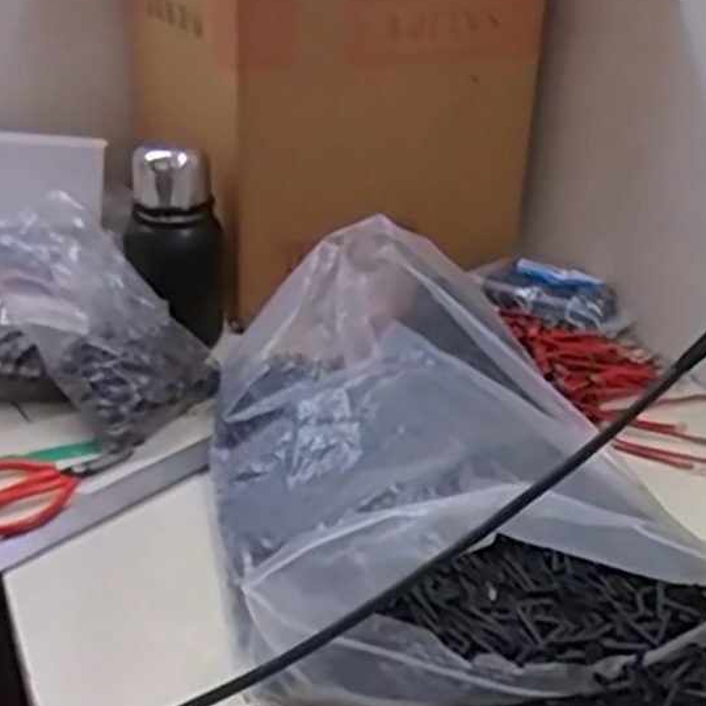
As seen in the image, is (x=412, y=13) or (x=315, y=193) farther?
(x=315, y=193)

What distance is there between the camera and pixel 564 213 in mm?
993

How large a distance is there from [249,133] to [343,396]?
27.2cm

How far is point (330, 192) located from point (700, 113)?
1.105 feet

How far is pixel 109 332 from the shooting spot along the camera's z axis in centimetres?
76.1

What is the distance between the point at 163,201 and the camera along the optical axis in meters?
0.83

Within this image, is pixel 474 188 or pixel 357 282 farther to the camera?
pixel 474 188

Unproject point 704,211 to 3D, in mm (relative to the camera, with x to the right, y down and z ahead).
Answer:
(305, -123, 857)

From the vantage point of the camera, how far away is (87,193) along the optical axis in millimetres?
950

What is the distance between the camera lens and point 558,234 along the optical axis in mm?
1004

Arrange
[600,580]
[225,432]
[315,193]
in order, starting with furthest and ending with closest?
[315,193], [225,432], [600,580]

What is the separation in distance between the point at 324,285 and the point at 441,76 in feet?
0.87

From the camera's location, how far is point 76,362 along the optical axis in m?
0.75

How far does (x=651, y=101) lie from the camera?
880mm

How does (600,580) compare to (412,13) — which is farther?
(412,13)

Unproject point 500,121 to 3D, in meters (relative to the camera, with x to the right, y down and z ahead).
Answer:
(0.144, -0.227, 0.961)

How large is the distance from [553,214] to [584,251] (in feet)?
0.19

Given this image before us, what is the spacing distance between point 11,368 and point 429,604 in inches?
15.10

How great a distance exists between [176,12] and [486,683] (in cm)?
63.6

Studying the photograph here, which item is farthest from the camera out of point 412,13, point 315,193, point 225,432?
point 315,193

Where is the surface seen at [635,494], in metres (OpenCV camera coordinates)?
(0.185, 0.091, 0.662)

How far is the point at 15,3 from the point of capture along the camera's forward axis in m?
1.20

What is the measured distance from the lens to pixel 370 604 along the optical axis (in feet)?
1.68
